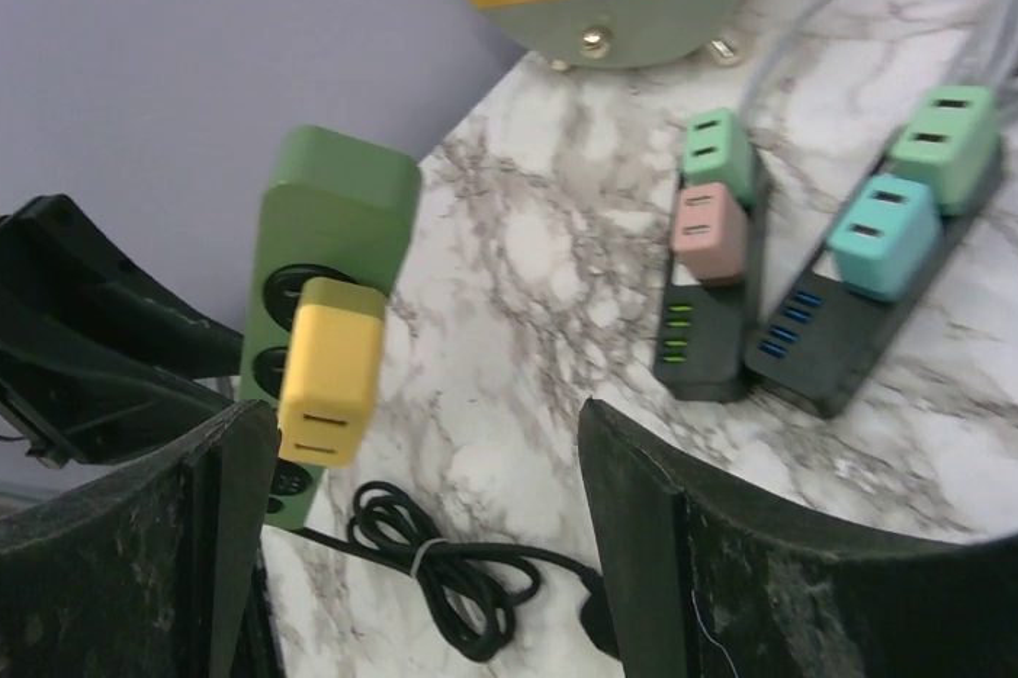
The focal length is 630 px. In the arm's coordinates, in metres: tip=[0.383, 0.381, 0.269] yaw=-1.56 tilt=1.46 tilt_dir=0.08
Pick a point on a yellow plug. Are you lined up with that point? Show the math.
Yellow plug: pixel (328, 388)
Where the gripper would land, going straight down: (724, 582)
Error right in the picture: about -0.037 m
Error up in the picture: about 0.019 m
Picture right, in the arm's axes = (cos(yaw), sin(yaw)) = (cos(-1.56), sin(-1.56)) = (0.011, -1.000)
Picture up, in the arm's axes = (-sin(yaw), cos(yaw)) = (1.000, 0.011)
Move = error right * picture right + error up * picture up = -0.037 * (0.011, -1.000) + 0.019 * (1.000, 0.011) = (0.019, 0.037) m
New position = tip + move = (0.383, 0.381) + (0.019, 0.037) = (0.402, 0.418) m
Distance to move = sqrt(0.019^2 + 0.037^2) = 0.042 m
Lined up (within 0.02 m)? 0.042 >= 0.02, so no
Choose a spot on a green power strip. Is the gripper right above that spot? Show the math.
Green power strip: pixel (337, 212)
Where the gripper would land, going straight down: (724, 582)
Error right in the picture: about -0.020 m
Error up in the picture: about 0.063 m
Picture right, in the arm's axes = (cos(yaw), sin(yaw)) = (cos(-1.56), sin(-1.56)) = (0.011, -1.000)
Picture up, in the arm's axes = (-sin(yaw), cos(yaw)) = (1.000, 0.011)
Move = error right * picture right + error up * picture up = -0.020 * (0.011, -1.000) + 0.063 * (1.000, 0.011) = (0.063, 0.021) m
New position = tip + move = (0.383, 0.381) + (0.063, 0.021) = (0.446, 0.402) m
Distance to move = sqrt(0.063^2 + 0.021^2) = 0.066 m
Lined up (within 0.02 m)? 0.066 >= 0.02, so no
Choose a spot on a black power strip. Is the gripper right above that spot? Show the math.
Black power strip: pixel (825, 336)
Where the gripper would land, going straight down: (724, 582)
Error right in the picture: about 0.083 m
Error up in the picture: about 0.101 m
Picture right, in the arm's axes = (cos(yaw), sin(yaw)) = (cos(-1.56), sin(-1.56)) = (0.011, -1.000)
Picture up, in the arm's axes = (-sin(yaw), cos(yaw)) = (1.000, 0.011)
Move = error right * picture right + error up * picture up = 0.083 * (0.011, -1.000) + 0.101 * (1.000, 0.011) = (0.102, -0.082) m
New position = tip + move = (0.383, 0.381) + (0.102, -0.082) = (0.485, 0.299) m
Distance to move = sqrt(0.102^2 + (-0.082)^2) = 0.131 m
Lined up (within 0.02 m)? 0.131 >= 0.02, so no
